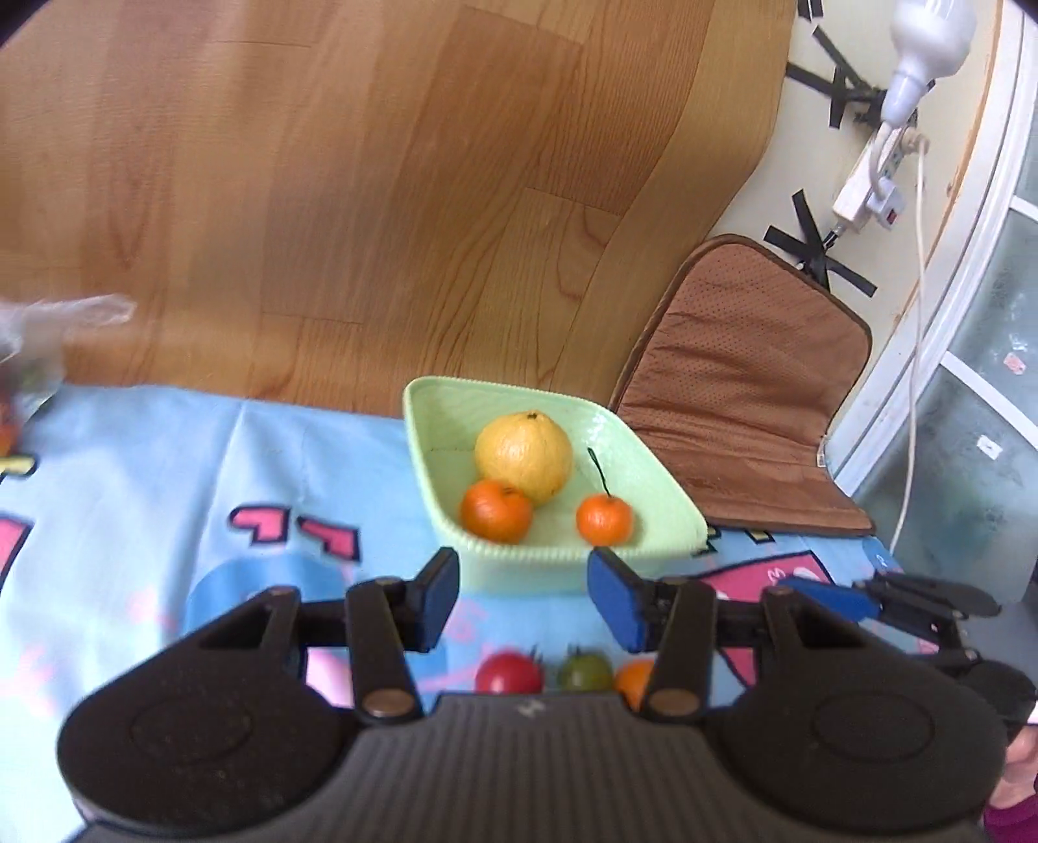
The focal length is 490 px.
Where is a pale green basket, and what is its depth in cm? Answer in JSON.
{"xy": [445, 411], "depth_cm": 34.2}
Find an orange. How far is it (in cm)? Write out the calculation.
Pixel: (495, 510)
Edge pixels: (463, 498), (530, 525)
Size in pixels = √((530 − 463)² + (525 − 498)²) = 72 px
Physical size ≈ 4.0 cm
Depth = focal length × physical size ÷ size in pixels = 490 × 4.0 ÷ 72 = 27.2 cm
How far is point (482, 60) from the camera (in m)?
0.244
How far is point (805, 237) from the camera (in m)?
0.415
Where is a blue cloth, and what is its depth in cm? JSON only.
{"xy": [160, 508], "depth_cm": 20.7}
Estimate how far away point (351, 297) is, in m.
0.348
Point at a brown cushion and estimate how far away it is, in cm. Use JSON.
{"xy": [747, 358], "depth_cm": 46.9}
